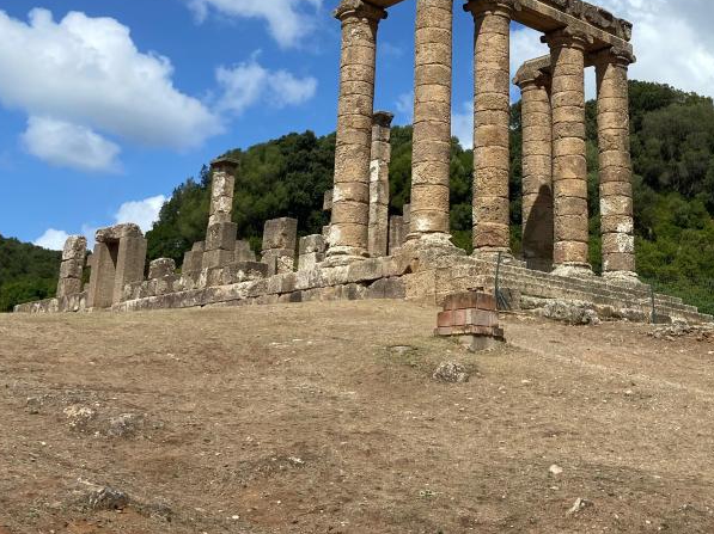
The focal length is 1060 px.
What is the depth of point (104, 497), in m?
7.617
